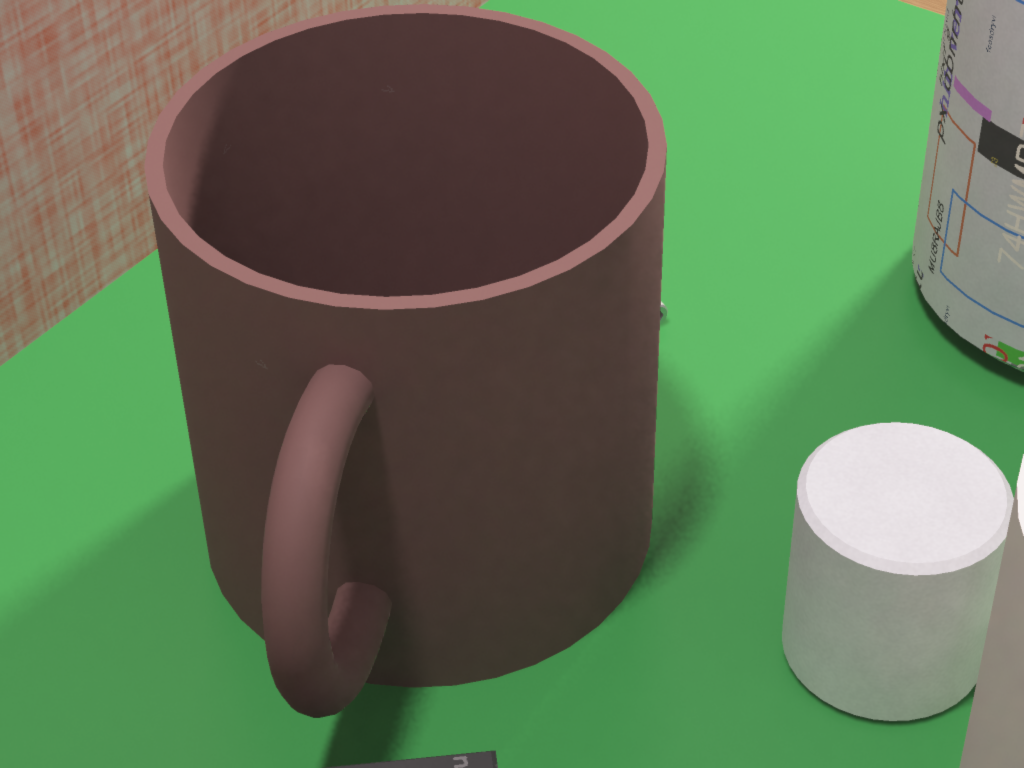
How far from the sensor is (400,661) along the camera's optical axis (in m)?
0.366

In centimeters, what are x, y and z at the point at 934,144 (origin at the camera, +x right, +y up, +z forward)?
(8.5, 4.8, 42.1)

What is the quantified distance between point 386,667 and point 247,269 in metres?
0.085

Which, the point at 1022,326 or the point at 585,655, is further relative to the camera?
the point at 1022,326

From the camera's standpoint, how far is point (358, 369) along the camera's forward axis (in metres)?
0.321

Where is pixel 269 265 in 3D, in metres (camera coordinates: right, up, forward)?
(-0.046, 0.023, 0.396)

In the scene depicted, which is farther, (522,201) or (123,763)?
(522,201)

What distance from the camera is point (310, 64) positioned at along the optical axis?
37.5 cm

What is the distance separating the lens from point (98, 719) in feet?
1.201

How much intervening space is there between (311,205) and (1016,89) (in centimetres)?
13.3

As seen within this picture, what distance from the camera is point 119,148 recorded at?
0.442 meters

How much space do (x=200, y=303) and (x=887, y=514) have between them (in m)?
0.118

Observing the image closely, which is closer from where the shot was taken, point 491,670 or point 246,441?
point 246,441

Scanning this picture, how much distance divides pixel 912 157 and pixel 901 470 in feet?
0.501

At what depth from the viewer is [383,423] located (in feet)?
1.075

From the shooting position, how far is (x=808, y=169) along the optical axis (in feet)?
1.587

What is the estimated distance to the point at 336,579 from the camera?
355 millimetres
